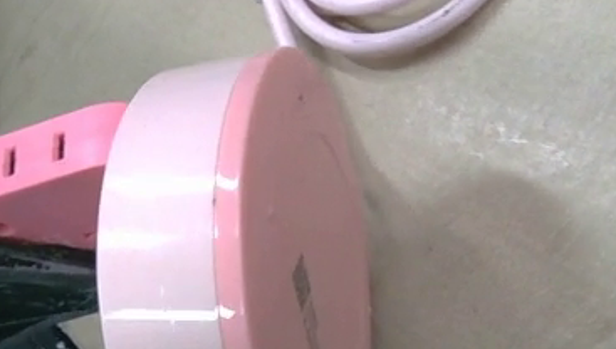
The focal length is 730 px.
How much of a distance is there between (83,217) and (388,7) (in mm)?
125

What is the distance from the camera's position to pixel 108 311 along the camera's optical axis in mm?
124

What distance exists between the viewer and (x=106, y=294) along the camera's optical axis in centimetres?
12.4

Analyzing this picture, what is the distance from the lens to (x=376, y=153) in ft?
0.778

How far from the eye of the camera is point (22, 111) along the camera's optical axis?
37.6 cm

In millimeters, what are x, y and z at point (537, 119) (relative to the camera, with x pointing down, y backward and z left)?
(-15, -206, -65)

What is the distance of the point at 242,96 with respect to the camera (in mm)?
135

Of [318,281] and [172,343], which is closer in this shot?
[172,343]

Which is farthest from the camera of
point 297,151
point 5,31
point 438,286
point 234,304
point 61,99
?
point 5,31

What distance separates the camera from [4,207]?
164mm

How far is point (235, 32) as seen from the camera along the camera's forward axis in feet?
0.947

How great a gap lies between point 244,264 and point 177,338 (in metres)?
0.017

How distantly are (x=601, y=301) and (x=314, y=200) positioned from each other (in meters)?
0.083

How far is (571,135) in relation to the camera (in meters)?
0.199

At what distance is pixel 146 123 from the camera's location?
0.449 ft

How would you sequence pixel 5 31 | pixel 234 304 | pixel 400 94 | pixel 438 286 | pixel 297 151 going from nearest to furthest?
pixel 234 304
pixel 297 151
pixel 438 286
pixel 400 94
pixel 5 31

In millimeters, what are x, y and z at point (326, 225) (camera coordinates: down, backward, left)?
(12, -166, -4)

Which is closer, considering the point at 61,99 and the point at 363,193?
the point at 363,193

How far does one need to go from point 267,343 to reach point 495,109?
119 millimetres

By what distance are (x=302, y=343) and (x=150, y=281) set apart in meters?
0.035

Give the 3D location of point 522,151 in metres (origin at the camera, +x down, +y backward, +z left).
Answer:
(-0.006, -0.207, -0.061)

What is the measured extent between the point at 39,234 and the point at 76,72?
192 millimetres
